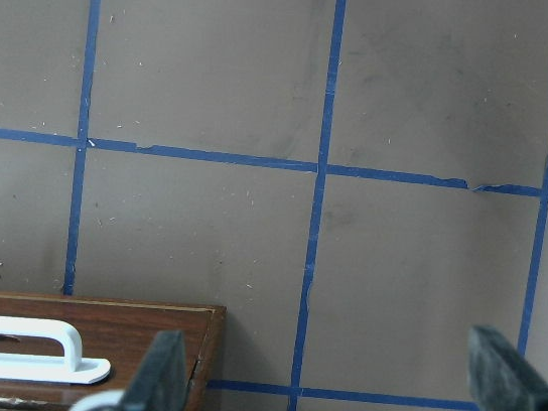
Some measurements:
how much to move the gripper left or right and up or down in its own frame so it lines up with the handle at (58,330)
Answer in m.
In the gripper's own frame, pointing the fingers straight at the handle at (58,330) calls for a shift of 0.188 m left and 0.084 m down.
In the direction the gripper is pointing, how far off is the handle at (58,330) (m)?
Only counting the approach direction, the handle at (58,330) is forward of the fingertip plane by 0.185 m.
